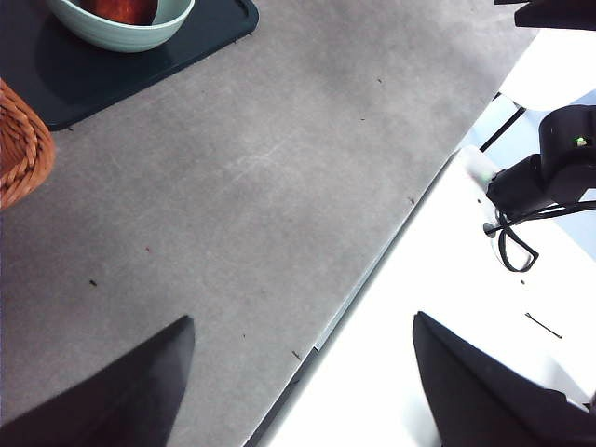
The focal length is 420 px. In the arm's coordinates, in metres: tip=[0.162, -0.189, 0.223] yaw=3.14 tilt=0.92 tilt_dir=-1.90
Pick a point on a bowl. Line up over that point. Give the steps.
Bowl: pixel (121, 26)
Where the gripper would land: (190, 402)
Gap right in the picture: about -0.092 m
Gap up in the picture: about 0.246 m
Picture right, in the arm's axes = (cos(yaw), sin(yaw)) = (cos(3.14), sin(3.14)) = (-1.000, 0.002)
Picture up, in the arm's axes = (-sin(yaw), cos(yaw)) = (-0.002, -1.000)
Move = gap right * picture right + gap up * picture up = -0.092 * (-1.000, 0.002) + 0.246 * (-0.002, -1.000) = (0.092, -0.246) m
Target = tip + move = (0.162, -0.189) + (0.092, -0.246) = (0.254, -0.435) m
Distance to move = sqrt(0.092^2 + (-0.246)^2) = 0.263 m
Already lined up (within 0.02 m)? 0.263 >= 0.02, so no
